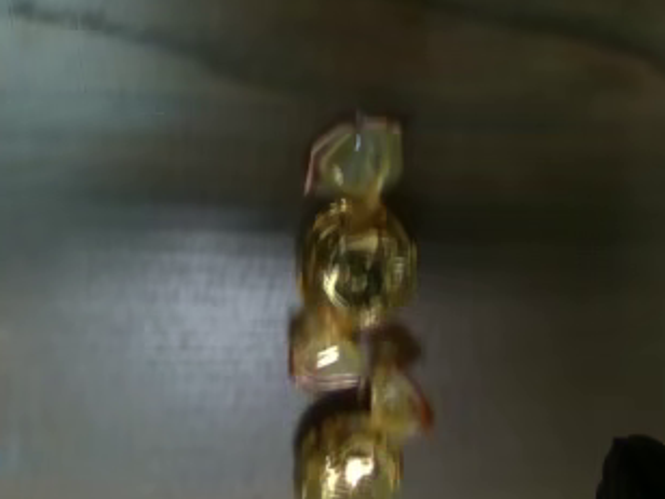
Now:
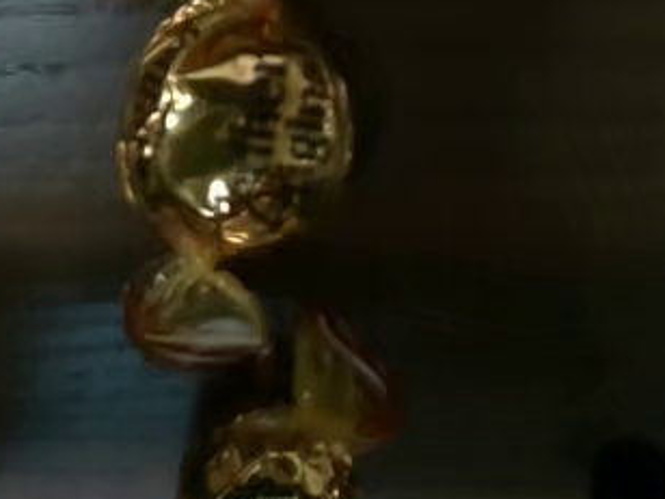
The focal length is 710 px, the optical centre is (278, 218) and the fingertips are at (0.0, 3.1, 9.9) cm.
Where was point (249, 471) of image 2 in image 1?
[342, 452]
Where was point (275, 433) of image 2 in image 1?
[358, 431]
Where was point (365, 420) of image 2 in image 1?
[412, 423]
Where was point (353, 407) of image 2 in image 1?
[405, 414]
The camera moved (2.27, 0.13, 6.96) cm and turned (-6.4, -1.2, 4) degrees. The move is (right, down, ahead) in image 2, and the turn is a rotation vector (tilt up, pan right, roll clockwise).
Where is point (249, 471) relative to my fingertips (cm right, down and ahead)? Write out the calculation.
In image 1: (342, 452)
Lens distortion: small
Corrected for the turn = (342, 452) rotated by (6.4, 1.2, -4) degrees = (368, 362)
Parallax in x = 368 - 249 = 119 px
Pixels from centre = 368 - 278 = 90 px
Depth = (focal length * move right - pixels from centre * move ahead) / parallax = (710 * 2.27 - 90 * 6.96) / 119 = (1611.7 - 626.4) / 119 = 985.3 / 119 = 8.3 cm
Right of the camera = (x - centre x) * depth / focal length = (249 - 278) * 8.3 / 710 = -0.3 cm
Down from the camera = (y - centre y) * depth / focal length = (471 - 218) * 8.3 / 710 = 3.0 cm
Offset = (right, down, depth) - fingertips = (-0.3, 3.0, 8.3) - (0.0, 3.1, 9.9) = (-0.3, -0.1, -1.6) cm
Between the fingers? yes
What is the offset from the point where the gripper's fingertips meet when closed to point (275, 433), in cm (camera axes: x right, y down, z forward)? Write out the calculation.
In image 1: (358, 431)
Lens distortion: small
Corrected for the turn = (358, 431) rotated by (6.4, 1.2, -4) degrees = (382, 341)
Parallax in x = 382 - 275 = 107 px
Pixels from centre = 382 - 278 = 104 px
Depth = (focal length * move right - pixels from centre * move ahead) / parallax = (710 * 2.27 - 104 * 6.96) / 107 = (1611.7 - 723.84) / 107 = 887.86 / 107 = 8.3 cm
Right of the camera = (x - centre x) * depth / focal length = (275 - 278) * 8.3 / 710 = 0.0 cm
Down from the camera = (y - centre y) * depth / focal length = (433 - 218) * 8.3 / 710 = 2.5 cm
Offset = (right, down, depth) - fingertips = (0.0, 2.5, 8.3) - (0.0, 3.1, 9.9) = (0.0, -0.6, -1.6) cm
Between the fingers? maybe
